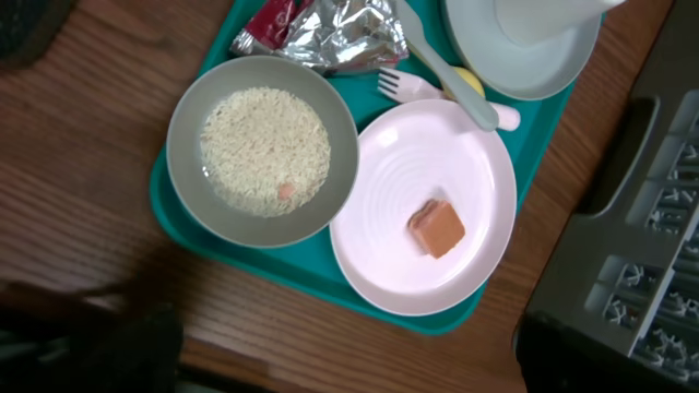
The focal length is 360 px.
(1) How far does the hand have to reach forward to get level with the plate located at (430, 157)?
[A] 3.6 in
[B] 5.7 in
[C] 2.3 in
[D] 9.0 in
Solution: D
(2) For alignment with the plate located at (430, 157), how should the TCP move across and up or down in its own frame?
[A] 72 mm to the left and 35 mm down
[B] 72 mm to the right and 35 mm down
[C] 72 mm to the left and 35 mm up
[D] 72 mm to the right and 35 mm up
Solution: B
